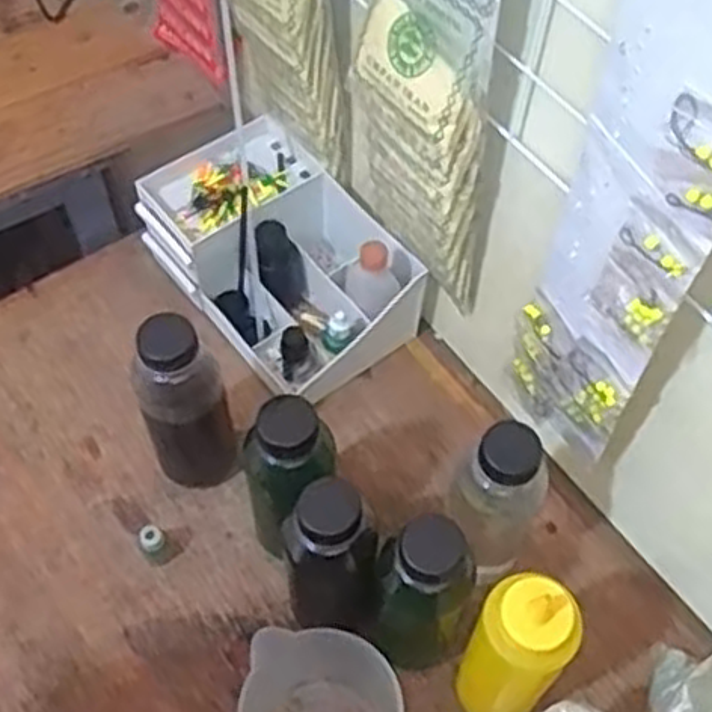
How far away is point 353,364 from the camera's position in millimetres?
831

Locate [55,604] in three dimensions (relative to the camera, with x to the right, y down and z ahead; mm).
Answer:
(-228, 188, 731)

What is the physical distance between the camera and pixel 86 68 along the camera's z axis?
915mm

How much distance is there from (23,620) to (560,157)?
1.695 feet

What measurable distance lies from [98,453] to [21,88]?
1.185ft

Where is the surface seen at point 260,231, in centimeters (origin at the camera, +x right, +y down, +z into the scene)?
(-8.2, -10.7, 81.6)

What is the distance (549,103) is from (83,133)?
46.7cm

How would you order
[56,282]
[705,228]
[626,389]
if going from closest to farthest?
[705,228] < [626,389] < [56,282]

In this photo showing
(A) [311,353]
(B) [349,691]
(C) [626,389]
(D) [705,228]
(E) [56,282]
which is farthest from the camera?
(E) [56,282]

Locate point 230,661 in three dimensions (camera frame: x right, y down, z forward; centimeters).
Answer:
(-9.4, 22.8, 71.5)

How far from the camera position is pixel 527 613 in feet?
1.803

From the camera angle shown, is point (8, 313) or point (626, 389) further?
point (8, 313)

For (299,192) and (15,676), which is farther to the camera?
(299,192)

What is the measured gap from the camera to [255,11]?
715mm

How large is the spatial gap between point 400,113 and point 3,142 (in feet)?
1.386

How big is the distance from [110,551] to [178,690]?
12.2 cm

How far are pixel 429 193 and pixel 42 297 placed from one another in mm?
410

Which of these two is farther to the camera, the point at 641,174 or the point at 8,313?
the point at 8,313

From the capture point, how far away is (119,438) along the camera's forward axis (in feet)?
2.606

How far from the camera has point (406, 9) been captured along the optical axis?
22.57 inches

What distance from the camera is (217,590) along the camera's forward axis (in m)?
0.743

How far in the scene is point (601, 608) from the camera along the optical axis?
736 mm

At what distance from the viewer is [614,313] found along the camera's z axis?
53.9cm
